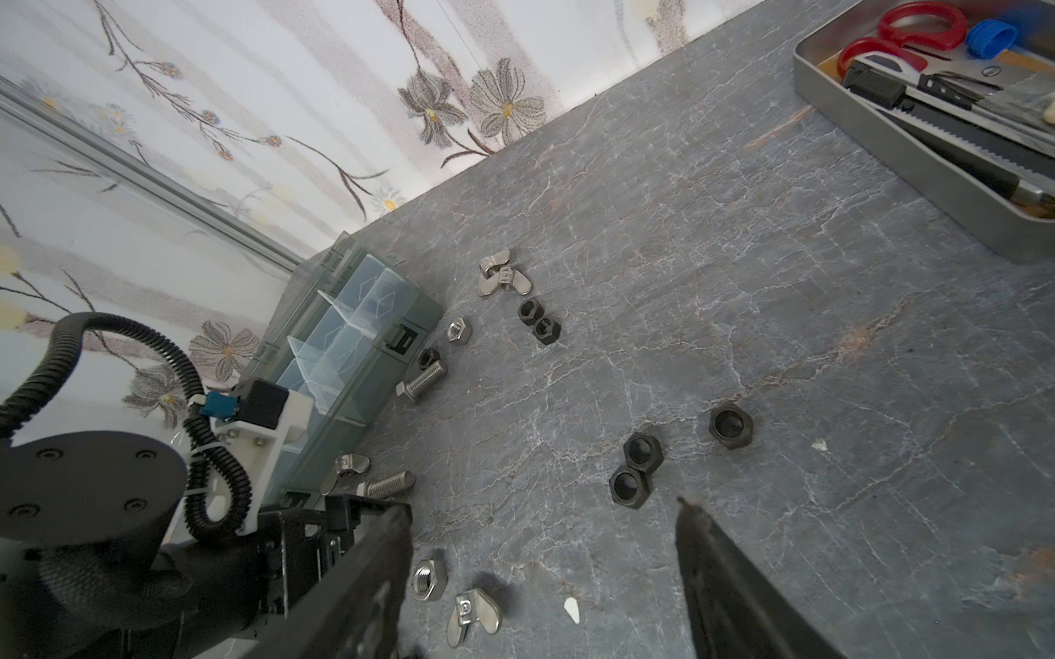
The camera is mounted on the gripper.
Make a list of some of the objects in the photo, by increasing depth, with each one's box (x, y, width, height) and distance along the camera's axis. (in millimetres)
- black hex nut: [709, 403, 44, 46], 216 mm
- black hex nut: [609, 466, 41, 43], 229 mm
- black hex nut: [623, 432, 41, 42], 235 mm
- red-handled scissors: [837, 2, 131, 74], 260 mm
- silver hex nut: [412, 559, 35, 42], 281 mm
- black hex nut: [533, 316, 29, 29], 325 mm
- black hex nut: [518, 297, 27, 29], 345 mm
- silver hex nut: [447, 317, 25, 28], 383 mm

